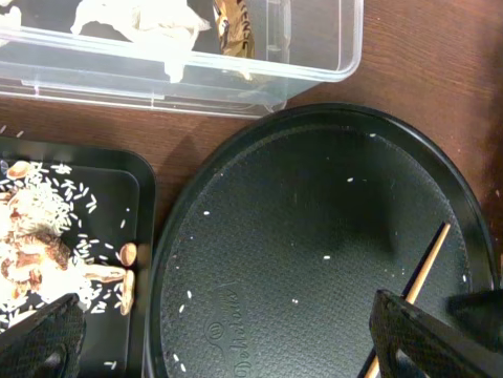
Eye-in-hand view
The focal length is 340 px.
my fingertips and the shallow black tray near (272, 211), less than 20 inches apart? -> Yes.
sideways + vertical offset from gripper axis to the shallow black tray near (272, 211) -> Right: 1.5 inches; down: 3.2 inches.
